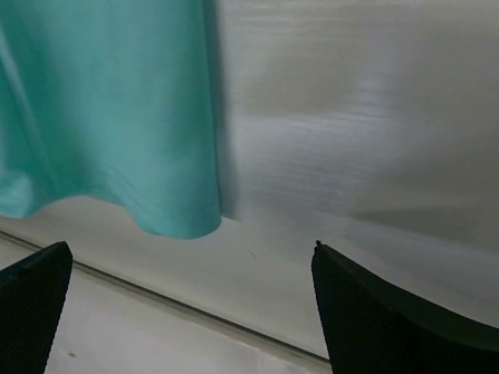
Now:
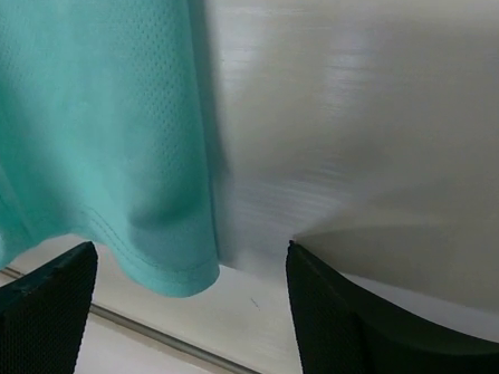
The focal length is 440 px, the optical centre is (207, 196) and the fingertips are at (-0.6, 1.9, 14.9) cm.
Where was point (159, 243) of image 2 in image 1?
[169, 189]
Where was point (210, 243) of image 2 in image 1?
[214, 194]
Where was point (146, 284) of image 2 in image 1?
[156, 228]
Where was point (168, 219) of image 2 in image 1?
[176, 163]
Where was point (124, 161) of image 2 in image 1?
[142, 111]
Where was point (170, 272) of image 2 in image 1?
[177, 214]
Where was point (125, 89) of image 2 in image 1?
[145, 42]
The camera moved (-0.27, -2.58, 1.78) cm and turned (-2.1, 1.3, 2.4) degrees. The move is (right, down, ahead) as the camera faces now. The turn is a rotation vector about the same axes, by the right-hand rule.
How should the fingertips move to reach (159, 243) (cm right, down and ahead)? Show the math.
Same point in image 1: (169, 189)
Lens distortion: small
Corrected for the turn = (169, 189) rotated by (2.1, -1.3, -2.4) degrees = (158, 175)
Parallax in y = 175 - 243 = -68 px
Pixels from centre = 175 - 196 = -21 px
Depth = (focal length * move down - pixels from centre * move ahead) / parallax = (440 * (-2.58) - (-21) * 1.78) / (-68) = (-1135.2 - (-37.38)) / (-68) = -1097.82 / (-68) = 16.1 cm
Right of the camera = (x - centre x) * depth / focal length = (159 - 207) * 16.1 / 440 = -1.8 cm
Down from the camera = (y - centre y) * depth / focal length = (243 - 196) * 16.1 / 440 = 1.7 cm
From the fingertips = (right, down, depth) - fingertips = (-1.8, 1.7, 16.1) - (-0.6, 1.9, 14.9) = (-1.2, -0.2, 1.2) cm
Between the fingers? maybe
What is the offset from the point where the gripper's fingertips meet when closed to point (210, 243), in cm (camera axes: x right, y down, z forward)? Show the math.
Same point in image 1: (214, 194)
Lens distortion: small
Corrected for the turn = (214, 194) rotated by (2.1, -1.3, -2.4) degrees = (204, 178)
Parallax in y = 178 - 243 = -65 px
Pixels from centre = 178 - 196 = -18 px
Depth = (focal length * move down - pixels from centre * move ahead) / parallax = (440 * (-2.58) - (-18) * 1.78) / (-65) = (-1135.2 - (-32.04)) / (-65) = -1103.16 / (-65) = 17.0 cm
Right of the camera = (x - centre x) * depth / focal length = (210 - 207) * 17.0 / 440 = 0.1 cm
Down from the camera = (y - centre y) * depth / focal length = (243 - 196) * 17.0 / 440 = 1.8 cm
From the fingertips = (right, down, depth) - fingertips = (0.1, 1.8, 17.0) - (-0.6, 1.9, 14.9) = (0.7, -0.1, 2.1) cm
Between the fingers? maybe
